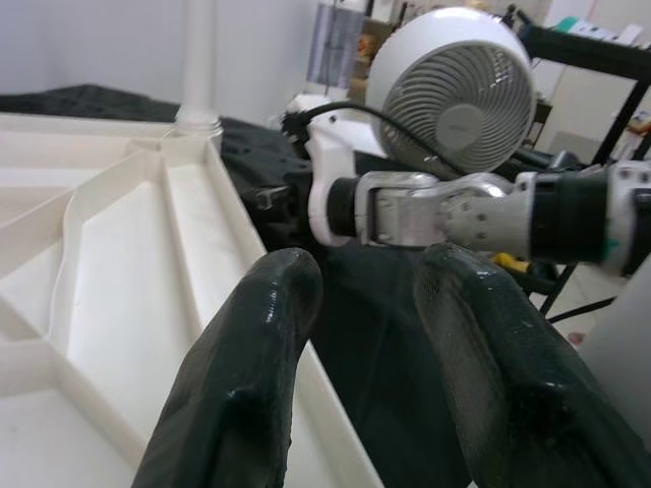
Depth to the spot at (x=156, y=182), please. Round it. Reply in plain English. The camera is 39 cm from the spot at (x=156, y=182).
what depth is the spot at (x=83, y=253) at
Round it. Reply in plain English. The depth is 28 cm.
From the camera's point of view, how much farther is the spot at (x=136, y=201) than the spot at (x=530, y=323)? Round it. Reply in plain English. I'd say 29 cm.
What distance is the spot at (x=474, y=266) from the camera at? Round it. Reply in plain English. I'd estimate 8 cm.
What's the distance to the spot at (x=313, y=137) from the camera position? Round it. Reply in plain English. About 34 cm.
